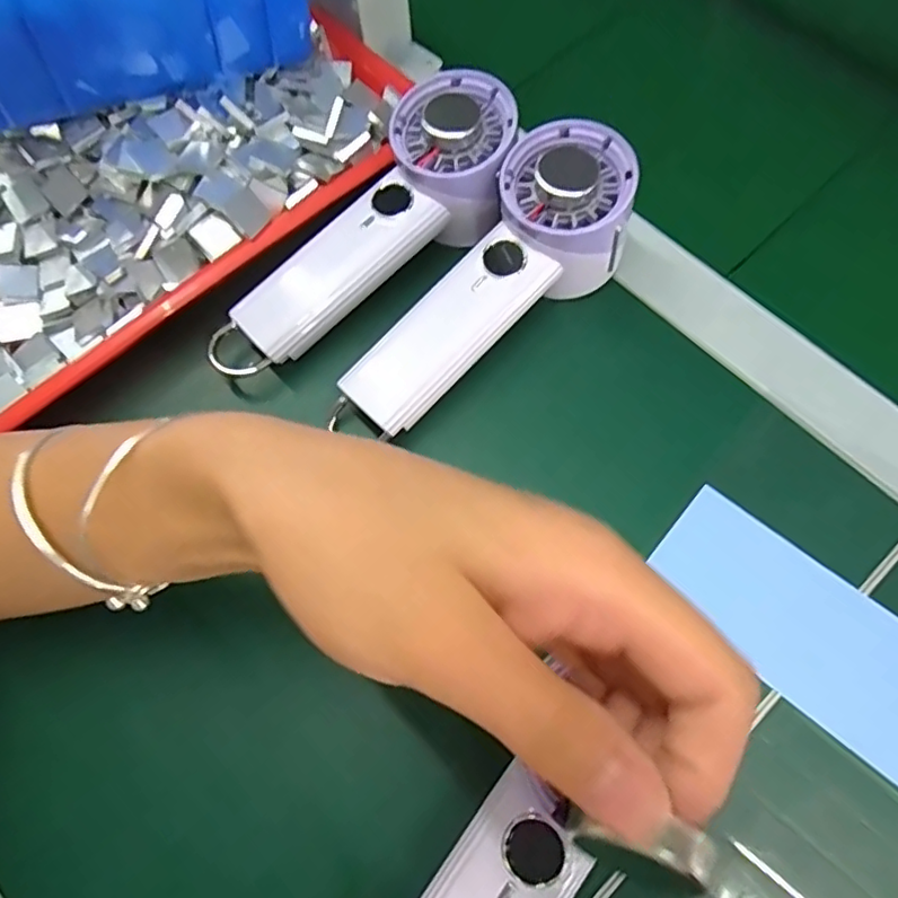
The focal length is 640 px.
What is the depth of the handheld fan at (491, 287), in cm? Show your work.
Opposite edges: (617, 131), (386, 440)
Real size ≈ 19.4 cm
Size in pixels = √((617 - 386)² + (440 - 131)²) = 386 px
Distance = focal length · real size / size in pixels = 640 · 19.4 / 386 = 32.2 cm
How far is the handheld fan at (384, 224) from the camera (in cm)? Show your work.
Opposite edges: (485, 72), (238, 378)
Real size ≈ 20.5 cm
Size in pixels = √((485 - 238)² + (378 - 72)²) = 393 px
Distance = focal length · real size / size in pixels = 640 · 20.5 / 393 = 33.4 cm
